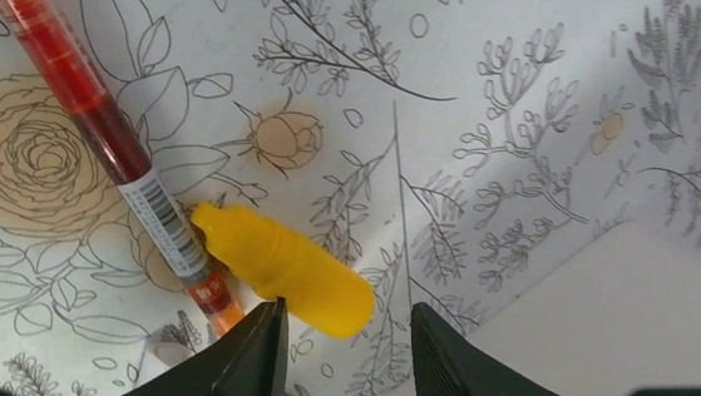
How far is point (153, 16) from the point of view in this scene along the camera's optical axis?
0.119 metres

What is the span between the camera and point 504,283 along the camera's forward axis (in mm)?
218

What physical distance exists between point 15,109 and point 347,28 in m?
0.079

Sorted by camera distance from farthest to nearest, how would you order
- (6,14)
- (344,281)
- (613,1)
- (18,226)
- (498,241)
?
(498,241) > (613,1) > (344,281) > (18,226) > (6,14)

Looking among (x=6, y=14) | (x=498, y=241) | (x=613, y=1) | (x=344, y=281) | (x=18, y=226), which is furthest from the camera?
(x=498, y=241)

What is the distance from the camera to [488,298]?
0.216 metres

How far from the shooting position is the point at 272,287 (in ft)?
0.475

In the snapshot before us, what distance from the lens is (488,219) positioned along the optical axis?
19.7 centimetres

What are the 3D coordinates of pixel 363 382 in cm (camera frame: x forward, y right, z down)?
(20.1, 0.5, 7.1)

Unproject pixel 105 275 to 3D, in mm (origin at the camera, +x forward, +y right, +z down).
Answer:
(137, -63, 20)

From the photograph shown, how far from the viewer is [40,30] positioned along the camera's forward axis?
0.102 m

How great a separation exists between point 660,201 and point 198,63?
21.9cm

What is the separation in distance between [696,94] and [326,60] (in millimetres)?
174

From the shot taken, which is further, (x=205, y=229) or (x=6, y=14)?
(x=205, y=229)

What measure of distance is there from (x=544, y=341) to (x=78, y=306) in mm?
166

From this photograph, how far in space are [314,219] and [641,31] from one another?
0.137 meters

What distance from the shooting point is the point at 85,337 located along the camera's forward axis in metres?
0.141

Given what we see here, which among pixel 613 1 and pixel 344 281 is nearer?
pixel 344 281

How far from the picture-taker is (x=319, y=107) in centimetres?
14.7

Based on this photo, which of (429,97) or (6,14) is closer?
(6,14)

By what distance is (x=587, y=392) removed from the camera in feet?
0.620

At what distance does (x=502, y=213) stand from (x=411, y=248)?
0.131 ft

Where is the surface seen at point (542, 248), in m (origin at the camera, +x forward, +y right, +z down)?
(0.220, 0.079, 0.021)
